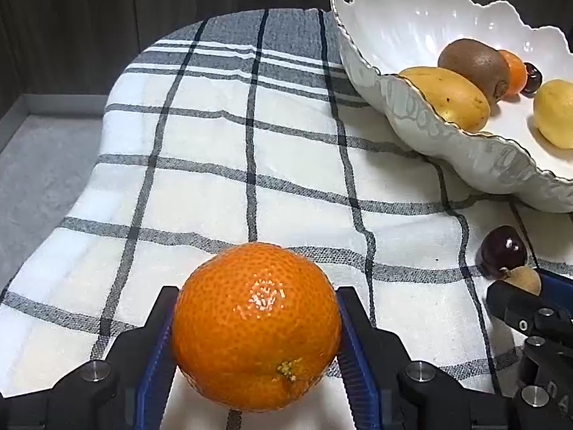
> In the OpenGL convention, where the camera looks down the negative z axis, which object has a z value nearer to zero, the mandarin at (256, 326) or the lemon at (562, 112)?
The mandarin.
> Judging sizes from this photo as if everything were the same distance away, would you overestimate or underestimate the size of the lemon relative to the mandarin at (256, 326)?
Underestimate.
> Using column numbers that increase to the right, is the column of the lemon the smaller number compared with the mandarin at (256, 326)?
No.
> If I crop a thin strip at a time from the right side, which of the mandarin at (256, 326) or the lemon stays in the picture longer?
The mandarin.
